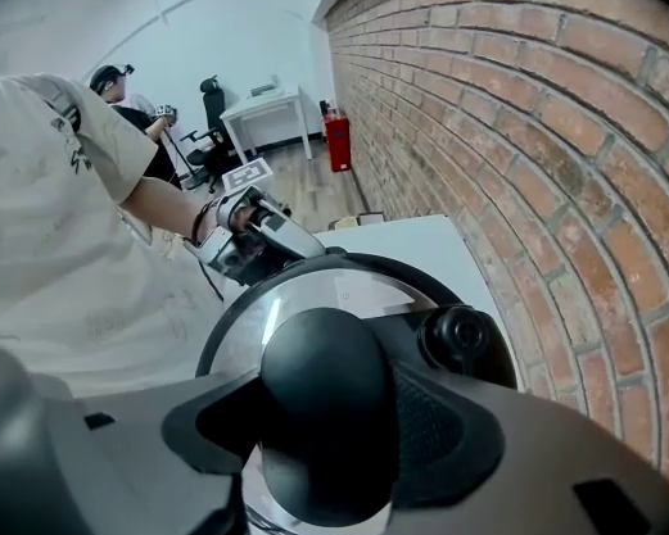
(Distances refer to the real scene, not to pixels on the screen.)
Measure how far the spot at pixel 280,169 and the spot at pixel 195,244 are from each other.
7.1 feet.
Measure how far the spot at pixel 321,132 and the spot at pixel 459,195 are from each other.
8.2 feet.
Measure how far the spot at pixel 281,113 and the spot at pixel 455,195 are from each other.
8.1 feet.
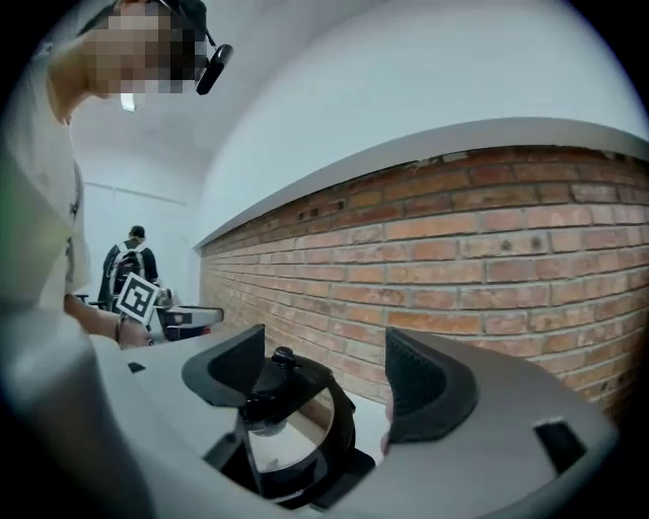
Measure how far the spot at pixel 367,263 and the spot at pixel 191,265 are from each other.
9.0 feet.
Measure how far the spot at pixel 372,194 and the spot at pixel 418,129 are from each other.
0.7 feet.
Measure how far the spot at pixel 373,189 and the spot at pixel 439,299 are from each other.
1.2 feet.
